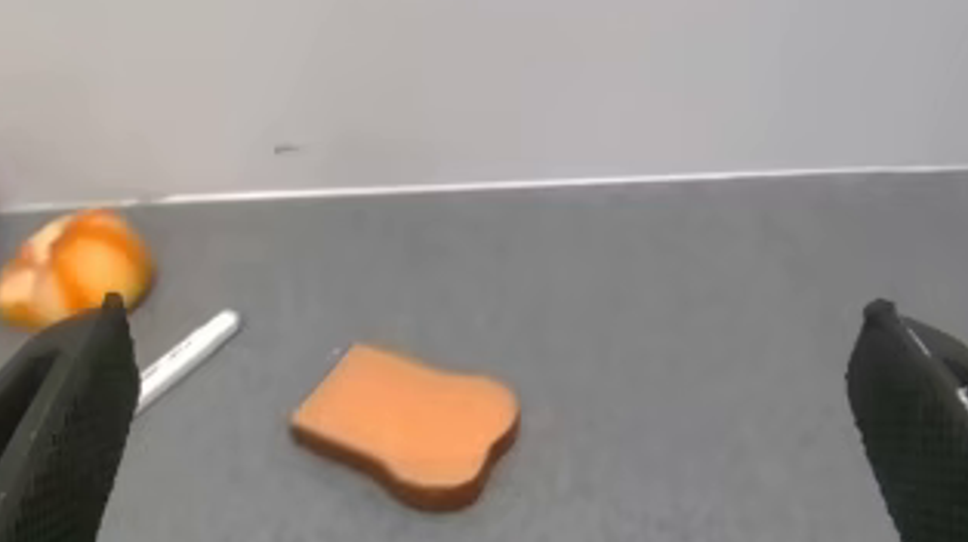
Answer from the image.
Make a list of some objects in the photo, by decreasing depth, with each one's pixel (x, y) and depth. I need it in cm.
1. white marker: [217, 331]; 63.6 cm
2. toy bread slice: [433, 438]; 55.8 cm

